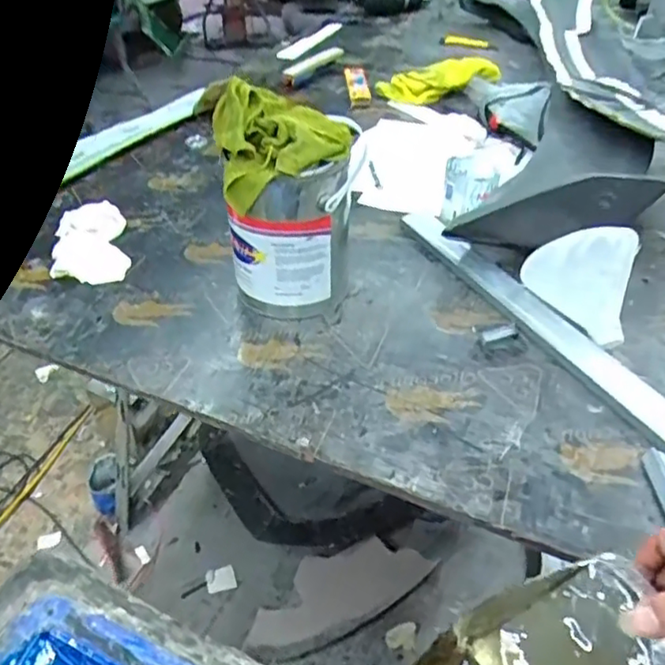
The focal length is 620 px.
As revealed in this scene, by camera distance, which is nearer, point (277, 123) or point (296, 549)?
point (277, 123)

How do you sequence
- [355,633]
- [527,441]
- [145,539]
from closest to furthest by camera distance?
[527,441] < [355,633] < [145,539]

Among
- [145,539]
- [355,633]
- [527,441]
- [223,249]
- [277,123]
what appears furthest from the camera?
[145,539]

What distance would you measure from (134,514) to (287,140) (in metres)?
1.239

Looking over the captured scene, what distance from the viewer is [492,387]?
2.441 ft

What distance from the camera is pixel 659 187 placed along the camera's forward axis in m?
0.863

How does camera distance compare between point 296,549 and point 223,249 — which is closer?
point 223,249

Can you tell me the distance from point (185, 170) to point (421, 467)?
814 mm

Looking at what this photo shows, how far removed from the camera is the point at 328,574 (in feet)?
4.680

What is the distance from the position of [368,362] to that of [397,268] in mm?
224

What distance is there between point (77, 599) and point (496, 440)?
45.4cm

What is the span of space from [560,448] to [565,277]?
0.237 m

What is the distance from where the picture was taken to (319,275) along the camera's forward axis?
823 millimetres

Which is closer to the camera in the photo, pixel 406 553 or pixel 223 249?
pixel 223 249

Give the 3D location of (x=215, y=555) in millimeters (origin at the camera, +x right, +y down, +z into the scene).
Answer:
(-288, 548, 1518)

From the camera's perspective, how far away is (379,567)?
1455mm

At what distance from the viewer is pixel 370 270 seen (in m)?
0.941

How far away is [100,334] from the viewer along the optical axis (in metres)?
0.818

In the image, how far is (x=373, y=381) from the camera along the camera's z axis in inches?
29.70

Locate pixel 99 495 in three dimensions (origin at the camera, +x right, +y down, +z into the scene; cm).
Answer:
(-59.1, 41.4, 157.0)

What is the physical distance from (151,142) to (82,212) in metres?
0.344

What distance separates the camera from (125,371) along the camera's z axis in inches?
30.21

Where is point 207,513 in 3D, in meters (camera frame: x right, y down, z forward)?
(-0.328, 0.475, 1.621)
